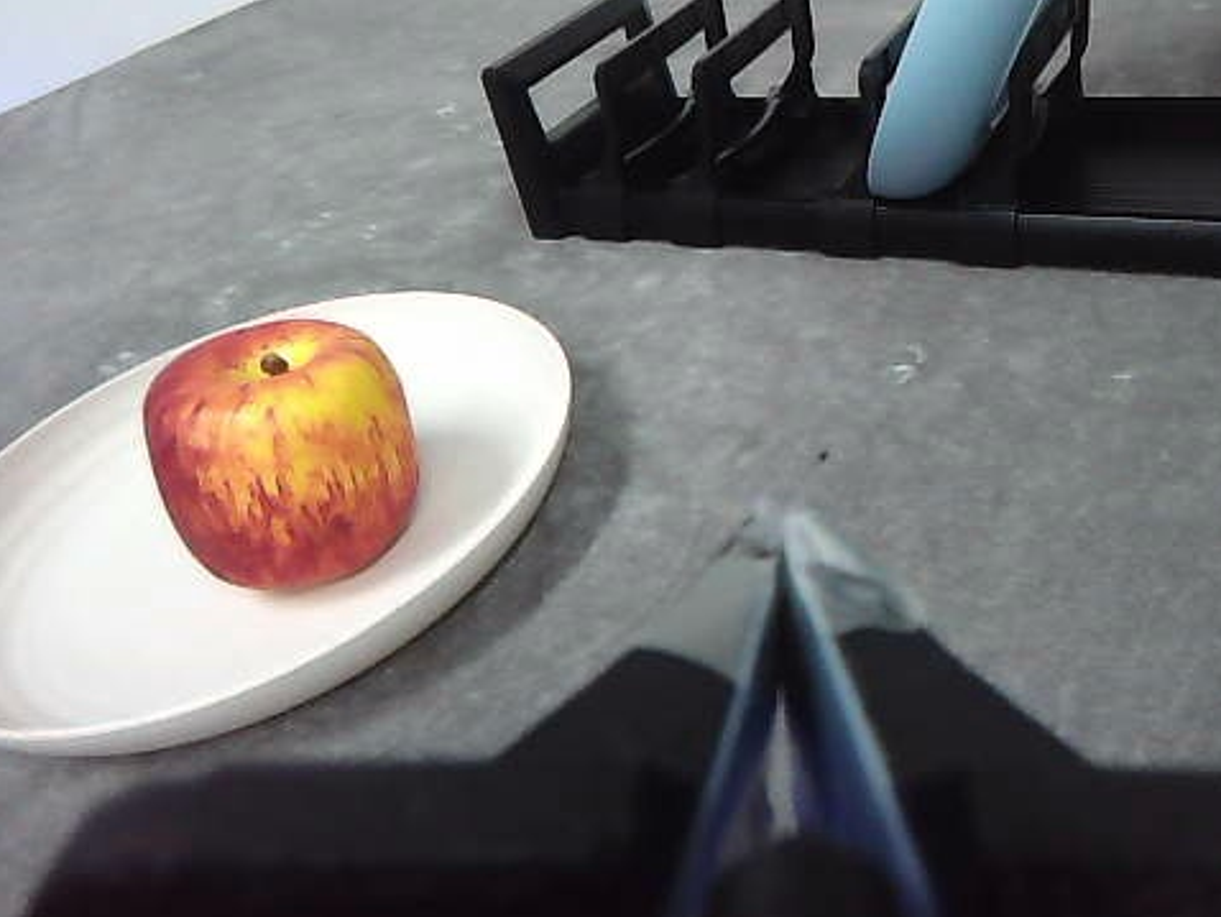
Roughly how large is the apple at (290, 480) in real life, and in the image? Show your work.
Actual span ~ 7.7 cm
Endpoints: (251, 325), (316, 583)
Span in the image = sqrt((316 - 251)**2 + (583 - 325)**2) = 266 px
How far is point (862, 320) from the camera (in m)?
0.414
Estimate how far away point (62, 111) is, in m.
0.839
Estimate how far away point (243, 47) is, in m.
0.907
